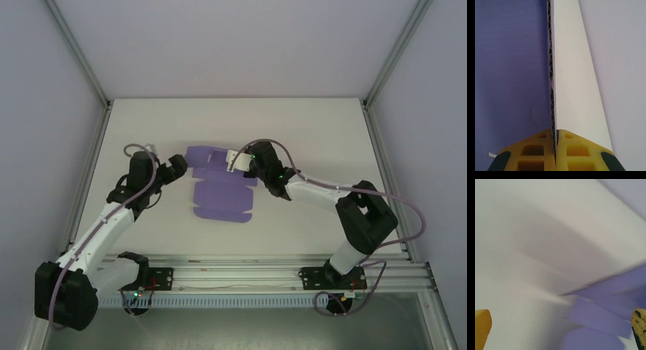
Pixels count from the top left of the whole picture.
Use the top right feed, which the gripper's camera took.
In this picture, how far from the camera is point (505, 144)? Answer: ~12.9 centimetres
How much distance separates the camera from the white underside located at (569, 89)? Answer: ~35.3 centimetres
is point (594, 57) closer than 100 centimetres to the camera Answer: Yes
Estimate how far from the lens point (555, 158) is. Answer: ~6.7 centimetres
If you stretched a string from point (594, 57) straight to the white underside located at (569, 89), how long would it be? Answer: ~19.8 centimetres
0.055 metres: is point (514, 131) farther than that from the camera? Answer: Yes
